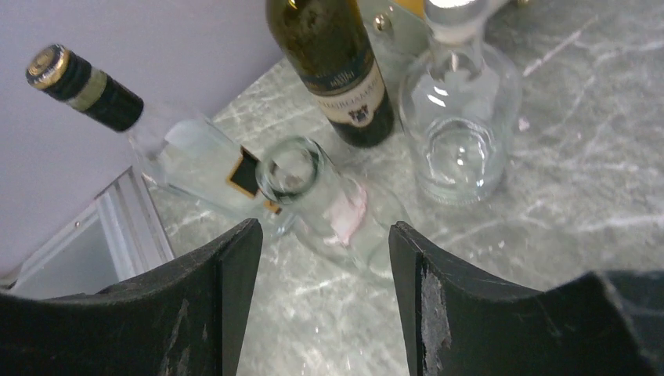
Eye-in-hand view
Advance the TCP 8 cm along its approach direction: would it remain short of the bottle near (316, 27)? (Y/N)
Y
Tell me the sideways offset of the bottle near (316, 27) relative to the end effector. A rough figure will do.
left 1 cm
